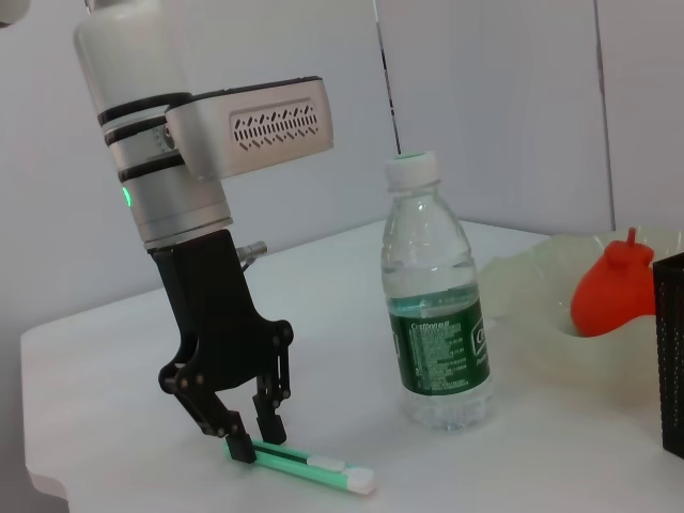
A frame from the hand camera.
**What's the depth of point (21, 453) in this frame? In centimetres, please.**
That's 85.2 cm.

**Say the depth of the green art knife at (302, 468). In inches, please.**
Somewhere near 15.5 in.

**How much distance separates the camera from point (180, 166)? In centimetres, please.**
I'd say 35.2 cm.

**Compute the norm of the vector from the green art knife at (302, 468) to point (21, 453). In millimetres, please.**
They're about 620 mm apart.

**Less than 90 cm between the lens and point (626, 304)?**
Yes

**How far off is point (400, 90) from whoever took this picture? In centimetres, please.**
Its depth is about 99.4 cm.

